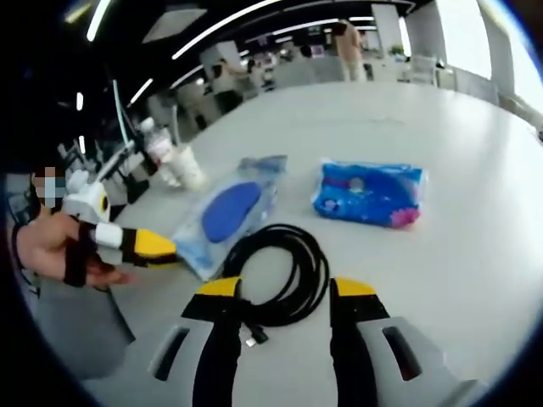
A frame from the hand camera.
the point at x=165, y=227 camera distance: 27.7 centimetres
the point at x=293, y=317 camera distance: 12.5 centimetres
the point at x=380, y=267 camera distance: 13.8 centimetres
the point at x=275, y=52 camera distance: 255.2 centimetres
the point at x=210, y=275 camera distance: 17.3 centimetres
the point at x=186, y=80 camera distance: 312.4 centimetres
